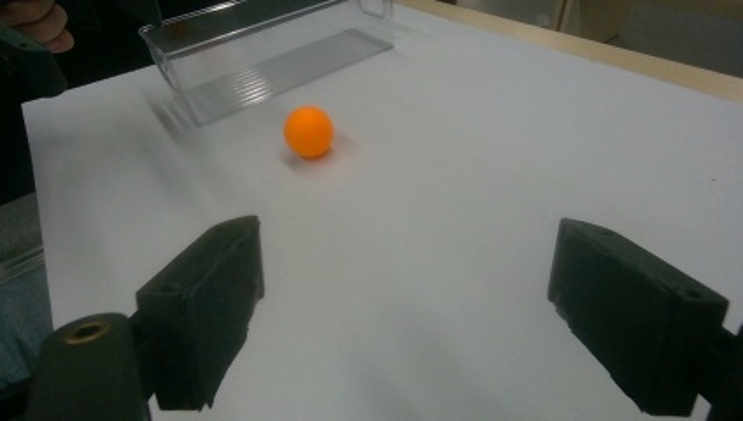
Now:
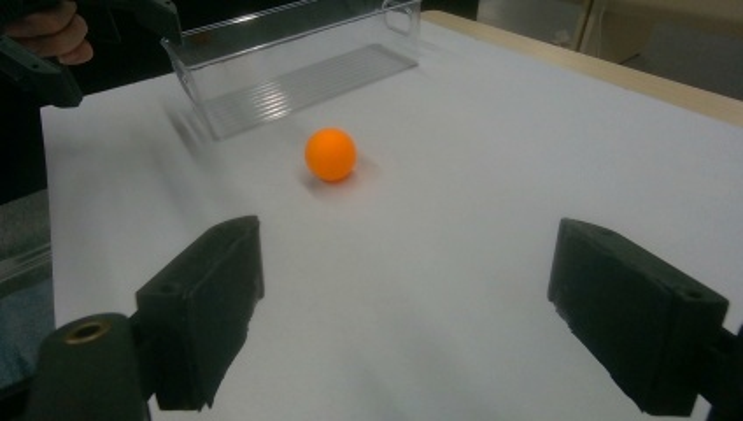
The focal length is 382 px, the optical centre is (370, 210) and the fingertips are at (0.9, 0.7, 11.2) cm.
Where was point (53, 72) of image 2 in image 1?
[41, 50]
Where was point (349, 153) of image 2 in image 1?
[327, 130]
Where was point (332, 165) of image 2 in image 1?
[310, 142]
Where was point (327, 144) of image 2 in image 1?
[305, 121]
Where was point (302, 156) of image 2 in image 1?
[282, 135]
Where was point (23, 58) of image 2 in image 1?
[11, 38]
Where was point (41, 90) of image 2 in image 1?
[29, 68]
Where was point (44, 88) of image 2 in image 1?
[32, 66]
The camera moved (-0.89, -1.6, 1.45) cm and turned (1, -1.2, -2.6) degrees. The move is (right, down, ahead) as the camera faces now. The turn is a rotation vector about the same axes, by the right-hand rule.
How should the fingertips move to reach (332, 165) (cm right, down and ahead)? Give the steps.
In image 1: (310, 142)
Lens distortion: small
With the camera's turn undone = (310, 142) rotated by (-1, 1.2, 2.6) degrees = (321, 147)
Parallax in y = 147 - 165 = -18 px
Pixels from centre = 147 - 210 = -63 px
Depth = (focal length * move down - pixels from centre * move ahead) / parallax = (382 * (-1.6) - (-63) * 1.45) / (-18) = (-611.2 - (-91.35)) / (-18) = -519.85 / (-18) = 28.9 cm
Right of the camera = (x - centre x) * depth / focal length = (332 - 370) * 28.9 / 382 = -2.9 cm
Down from the camera = (y - centre y) * depth / focal length = (165 - 210) * 28.9 / 382 = -3.4 cm
From the fingertips = (right, down, depth) - fingertips = (-2.9, -3.4, 28.9) - (0.9, 0.7, 11.2) = (-3.8, -4.1, 17.7) cm
Would the fingertips close on that exact spot? no
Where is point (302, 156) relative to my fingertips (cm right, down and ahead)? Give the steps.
In image 1: (282, 135)
Lens distortion: small, but the point shifts too little to triangulate reliably
Depth by eye: about 33.6 cm
Right of the camera = (x - centre x) * depth / focal length = (302 - 370) * 33.6 / 382 = -6.0 cm
Down from the camera = (y - centre y) * depth / focal length = (156 - 210) * 33.6 / 382 = -4.7 cm
From the fingertips = (right, down, depth) - fingertips = (-6.0, -4.7, 33.6) - (0.9, 0.7, 11.2) = (-6.9, -5.4, 22.4) cm
Would the fingertips close on that exact spot? no
